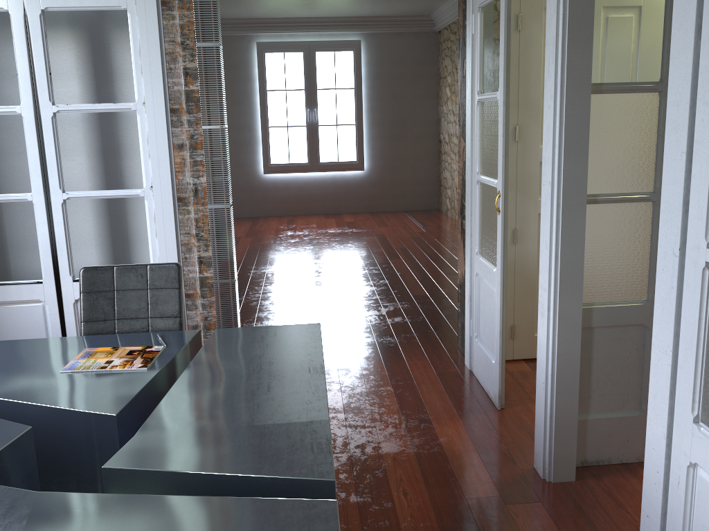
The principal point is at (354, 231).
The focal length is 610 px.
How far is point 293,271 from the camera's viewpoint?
619cm

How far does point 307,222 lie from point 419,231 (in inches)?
71.6

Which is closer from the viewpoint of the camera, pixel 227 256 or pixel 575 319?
pixel 575 319

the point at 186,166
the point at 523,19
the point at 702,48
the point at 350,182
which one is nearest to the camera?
the point at 702,48

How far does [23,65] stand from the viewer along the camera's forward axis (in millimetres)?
2958

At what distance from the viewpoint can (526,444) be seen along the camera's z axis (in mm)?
2840

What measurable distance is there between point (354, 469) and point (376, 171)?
7.41m

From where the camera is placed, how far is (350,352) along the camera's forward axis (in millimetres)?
4016

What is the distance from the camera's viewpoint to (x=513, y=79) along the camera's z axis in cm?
348

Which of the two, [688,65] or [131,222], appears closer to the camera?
[688,65]

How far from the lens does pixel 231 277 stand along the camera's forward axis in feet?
10.5

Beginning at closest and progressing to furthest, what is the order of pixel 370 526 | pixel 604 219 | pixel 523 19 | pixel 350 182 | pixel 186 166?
1. pixel 370 526
2. pixel 604 219
3. pixel 186 166
4. pixel 523 19
5. pixel 350 182

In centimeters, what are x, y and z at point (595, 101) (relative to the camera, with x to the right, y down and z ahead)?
(93, -50, 238)

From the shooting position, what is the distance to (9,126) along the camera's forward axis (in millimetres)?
3339

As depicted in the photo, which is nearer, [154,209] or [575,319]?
[575,319]

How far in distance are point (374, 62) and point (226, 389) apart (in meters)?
8.17

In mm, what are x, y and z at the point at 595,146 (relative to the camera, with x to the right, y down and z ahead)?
(946, -335, 2410)

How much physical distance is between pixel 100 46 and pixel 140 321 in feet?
5.27

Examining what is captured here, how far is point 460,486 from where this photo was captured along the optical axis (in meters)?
2.53

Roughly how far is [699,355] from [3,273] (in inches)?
136

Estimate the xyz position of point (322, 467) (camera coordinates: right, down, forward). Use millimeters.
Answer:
(-80, 587, 1520)

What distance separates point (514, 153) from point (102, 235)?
7.90 ft

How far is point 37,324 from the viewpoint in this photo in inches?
126
